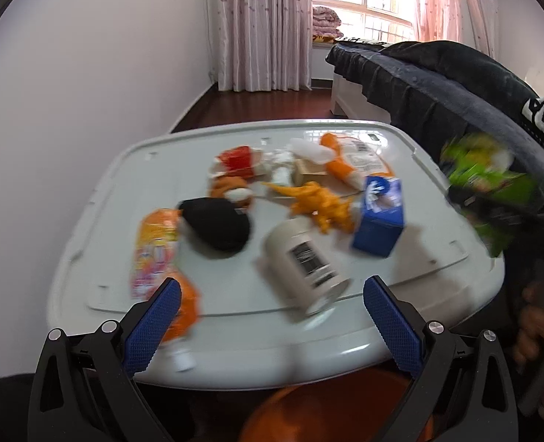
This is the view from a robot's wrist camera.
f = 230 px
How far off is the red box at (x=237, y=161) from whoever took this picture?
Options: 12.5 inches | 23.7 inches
12.5 inches
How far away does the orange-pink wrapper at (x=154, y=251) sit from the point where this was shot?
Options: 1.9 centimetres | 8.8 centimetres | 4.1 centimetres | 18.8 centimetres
18.8 centimetres
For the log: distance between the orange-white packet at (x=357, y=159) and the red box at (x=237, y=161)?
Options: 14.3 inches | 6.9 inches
6.9 inches
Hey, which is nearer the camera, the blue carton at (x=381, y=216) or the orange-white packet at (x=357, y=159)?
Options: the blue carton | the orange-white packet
the blue carton
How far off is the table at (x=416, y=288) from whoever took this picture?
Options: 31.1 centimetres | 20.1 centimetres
20.1 centimetres
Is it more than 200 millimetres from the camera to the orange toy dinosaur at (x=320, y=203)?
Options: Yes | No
Yes
